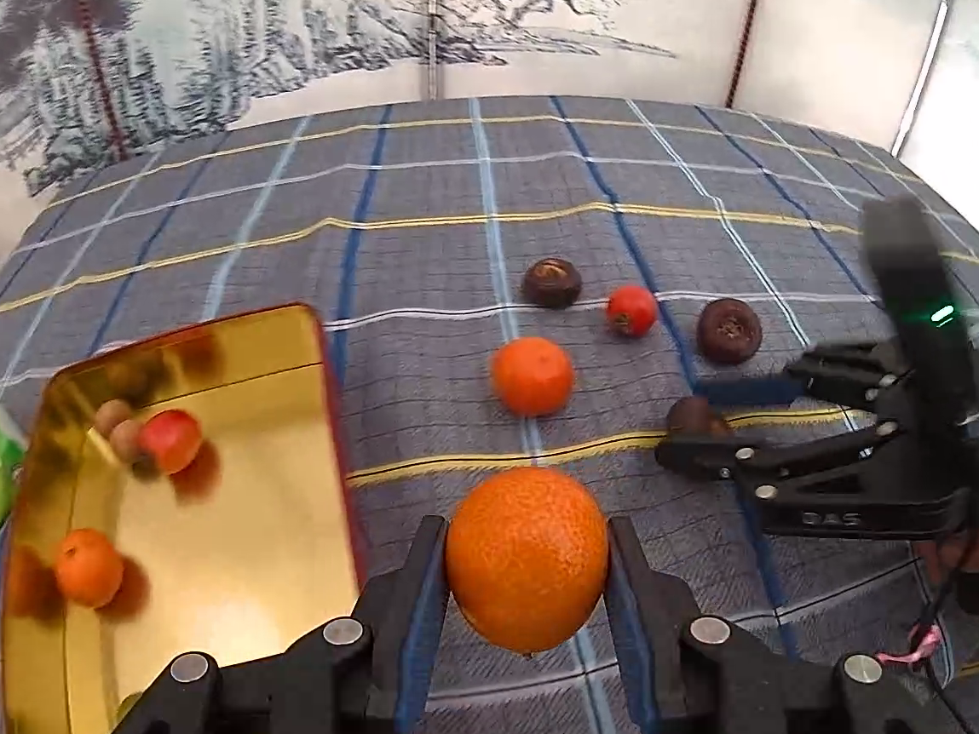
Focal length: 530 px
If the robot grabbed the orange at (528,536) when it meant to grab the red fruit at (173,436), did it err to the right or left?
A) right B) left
A) right
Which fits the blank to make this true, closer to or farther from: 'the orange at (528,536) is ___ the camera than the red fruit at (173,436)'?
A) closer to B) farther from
A) closer to
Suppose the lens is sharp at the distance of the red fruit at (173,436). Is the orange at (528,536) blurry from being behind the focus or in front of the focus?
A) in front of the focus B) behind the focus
A) in front of the focus
